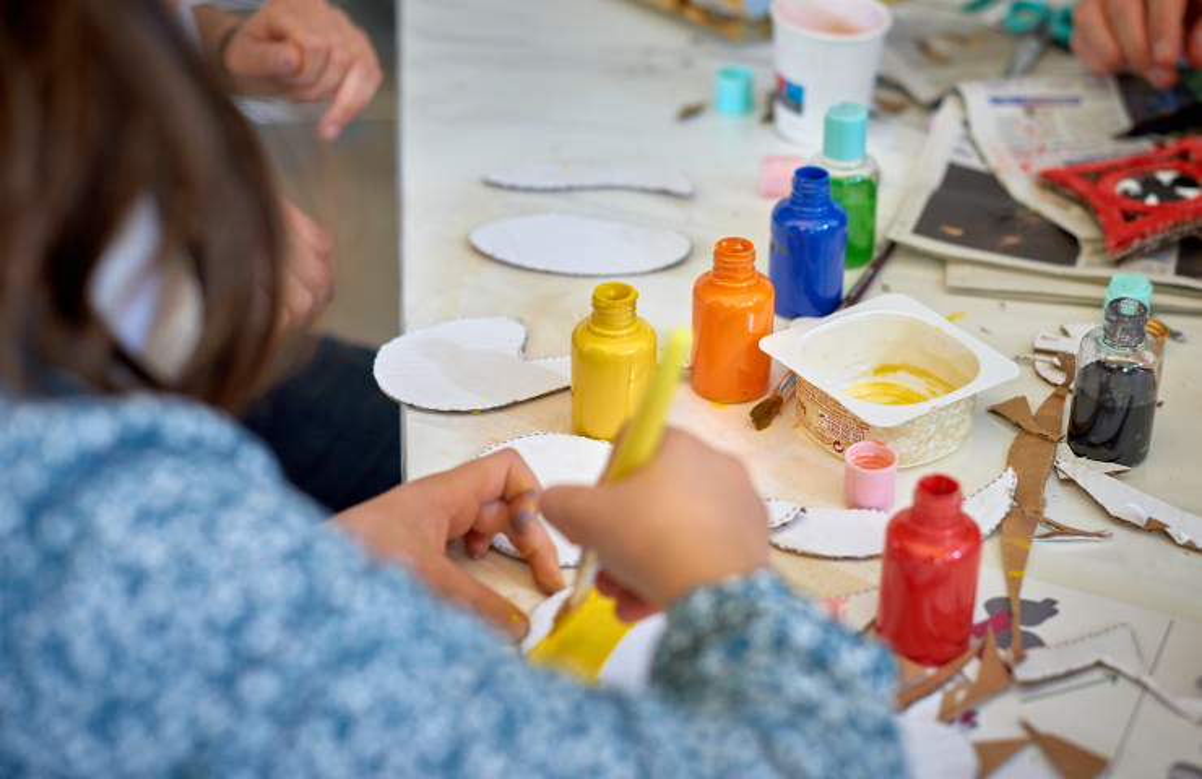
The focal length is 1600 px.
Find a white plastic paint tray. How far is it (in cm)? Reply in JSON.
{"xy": [874, 348], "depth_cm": 75.0}
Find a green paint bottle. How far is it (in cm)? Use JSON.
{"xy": [851, 177], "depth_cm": 83.6}
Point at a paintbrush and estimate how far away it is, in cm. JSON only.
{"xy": [637, 445], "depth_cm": 55.0}
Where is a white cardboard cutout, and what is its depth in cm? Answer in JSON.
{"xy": [873, 523], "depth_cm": 66.5}
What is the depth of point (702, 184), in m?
0.962
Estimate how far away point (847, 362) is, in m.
0.749
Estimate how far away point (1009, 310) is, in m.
0.816
